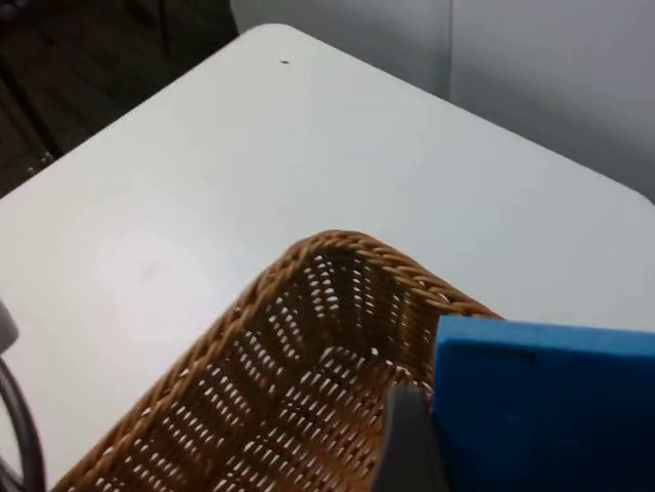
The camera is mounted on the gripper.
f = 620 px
1. The blue cube near (549, 405) — depth (inches)?
4.4
2. Pixel (471, 94) — depth (inches)?
28.7
3. Pixel (596, 302) — depth (inches)?
20.0
4. The basket near (297, 390) — depth (inches)?
18.4
